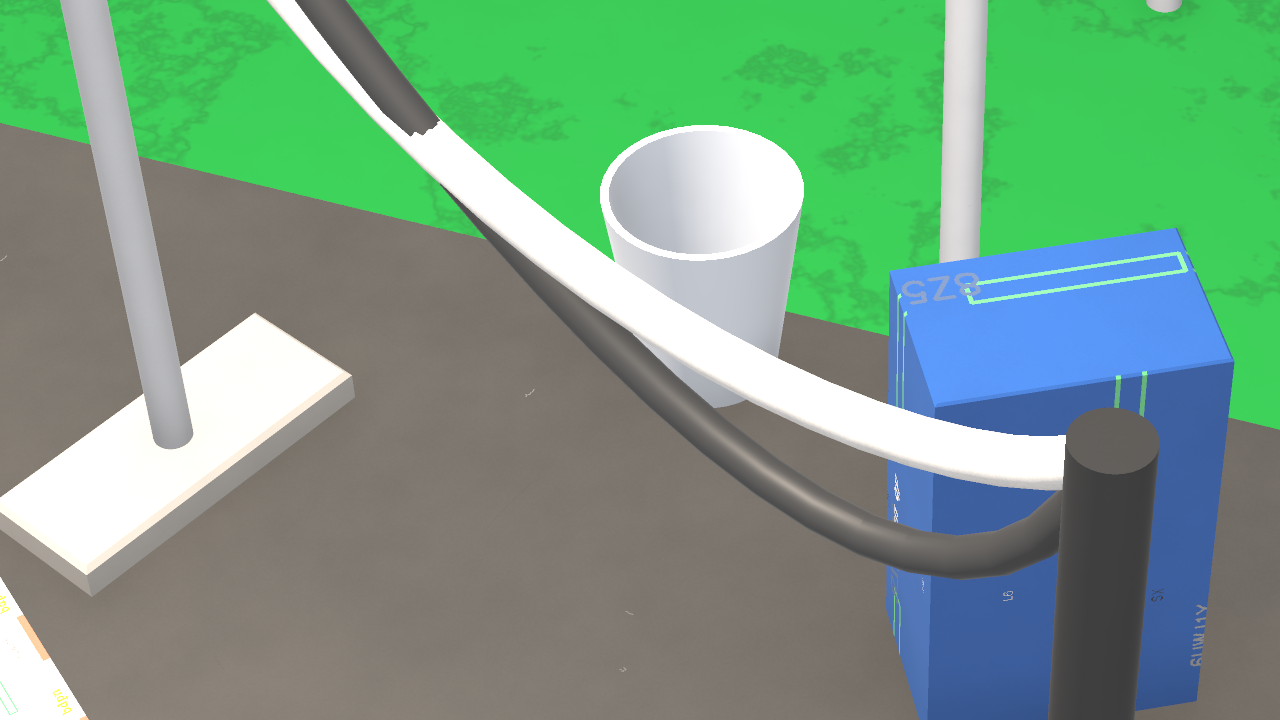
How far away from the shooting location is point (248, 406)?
3.816ft

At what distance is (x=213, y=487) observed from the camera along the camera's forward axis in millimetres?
1143

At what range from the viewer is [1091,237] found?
2411mm

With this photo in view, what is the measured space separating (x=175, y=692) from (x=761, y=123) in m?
1.48

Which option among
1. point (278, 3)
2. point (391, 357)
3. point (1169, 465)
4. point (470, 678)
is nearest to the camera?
point (278, 3)

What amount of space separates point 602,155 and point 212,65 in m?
0.33

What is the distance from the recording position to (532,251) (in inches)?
35.66

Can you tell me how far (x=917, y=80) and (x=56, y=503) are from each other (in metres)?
1.50

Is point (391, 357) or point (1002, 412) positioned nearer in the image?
point (1002, 412)

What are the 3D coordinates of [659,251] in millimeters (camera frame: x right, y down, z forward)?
(7, -37, 1113)

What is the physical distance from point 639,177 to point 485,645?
17.7cm

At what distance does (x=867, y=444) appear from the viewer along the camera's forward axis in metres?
0.84

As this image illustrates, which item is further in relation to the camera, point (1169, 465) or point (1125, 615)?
point (1169, 465)

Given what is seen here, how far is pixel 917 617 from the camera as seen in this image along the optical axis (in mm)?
1039

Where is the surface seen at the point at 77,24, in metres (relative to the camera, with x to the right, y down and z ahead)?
(-0.173, -0.103, 1.019)

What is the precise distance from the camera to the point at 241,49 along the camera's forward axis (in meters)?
2.61

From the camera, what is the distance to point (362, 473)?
3.799 ft
